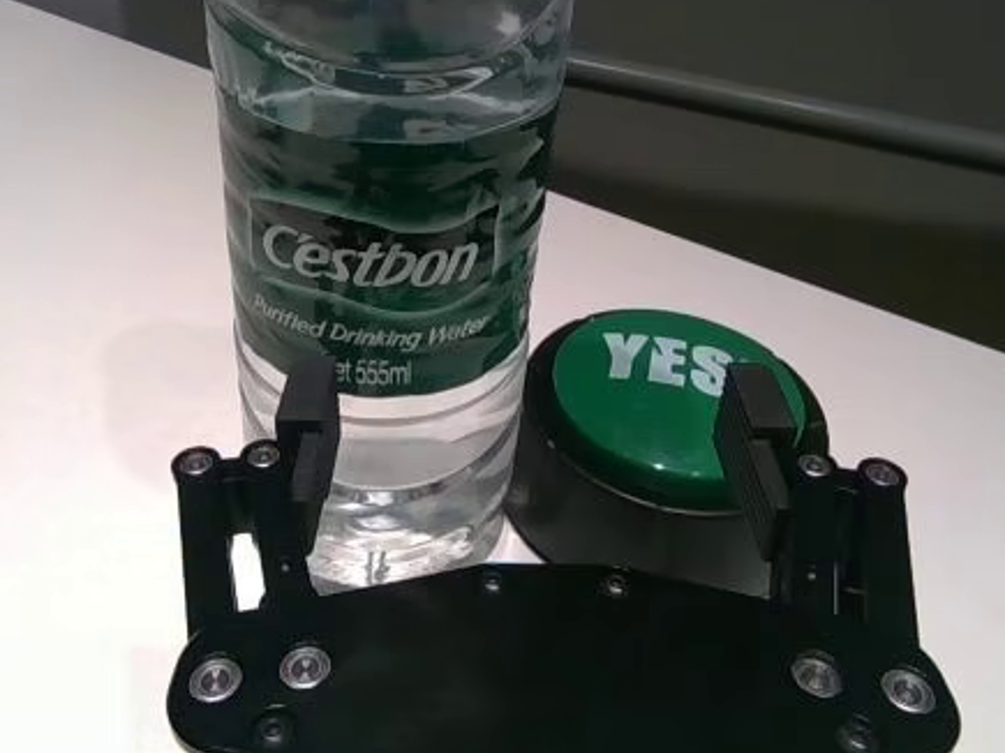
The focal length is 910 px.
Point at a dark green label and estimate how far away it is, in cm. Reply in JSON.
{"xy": [384, 257], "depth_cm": 15.1}
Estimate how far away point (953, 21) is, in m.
0.66
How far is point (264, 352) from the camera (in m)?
0.17
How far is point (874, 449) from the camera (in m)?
0.26
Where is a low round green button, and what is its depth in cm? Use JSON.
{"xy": [641, 373], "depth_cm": 21.9}
